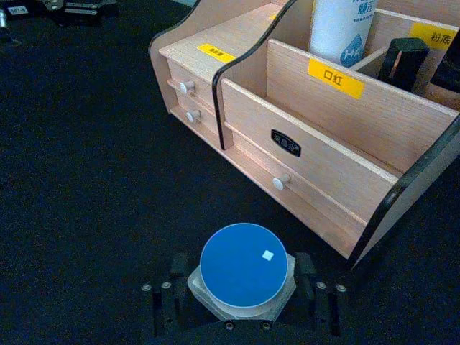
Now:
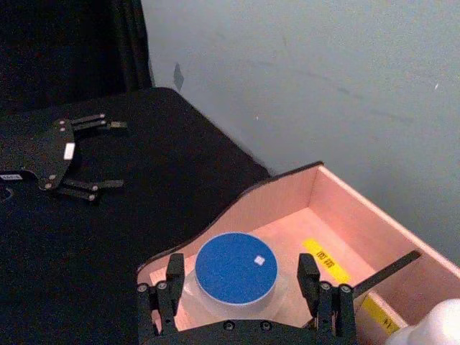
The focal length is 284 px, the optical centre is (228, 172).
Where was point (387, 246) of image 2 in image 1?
out of view
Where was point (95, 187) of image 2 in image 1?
[94, 6]
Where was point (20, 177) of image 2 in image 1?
[26, 10]
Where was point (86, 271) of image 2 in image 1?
[102, 101]
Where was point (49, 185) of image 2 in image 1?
[55, 6]
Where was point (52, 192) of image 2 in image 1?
[59, 12]
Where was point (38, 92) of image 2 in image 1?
out of view
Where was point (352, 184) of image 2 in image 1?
out of view
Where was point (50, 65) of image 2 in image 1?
out of view
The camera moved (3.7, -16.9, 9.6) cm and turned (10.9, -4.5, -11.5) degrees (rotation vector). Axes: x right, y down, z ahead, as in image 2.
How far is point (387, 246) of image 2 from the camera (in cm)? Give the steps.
In image 1: out of view, so can't triangulate
Depth ~ 22.0 cm
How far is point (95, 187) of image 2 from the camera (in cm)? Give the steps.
In image 1: (94, 6)
Lens distortion: small
With the camera's turn undone = (94, 6) rotated by (-10.9, 4.5, 11.5) degrees = (157, 57)
Shift in y = 57 - 187 = -130 px
Pixels from centre = 57 - 172 = -115 px
Depth = (focal length * move down - pixels from centre * move ahead) / shift = (284 * (-16.9) - (-115) * 9.6) / (-130) = (-4799.6 - (-1104)) / (-130) = -3695.6 / (-130) = 28.4 cm
